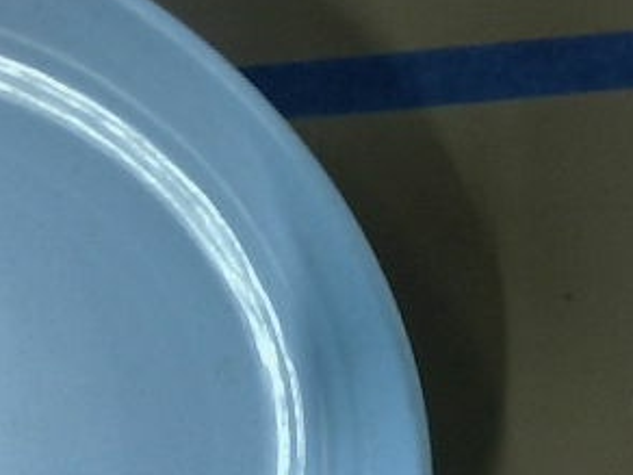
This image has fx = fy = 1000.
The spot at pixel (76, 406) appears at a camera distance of 0.186 m.
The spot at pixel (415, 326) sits 0.185 m from the camera.
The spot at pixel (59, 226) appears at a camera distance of 0.178 m.
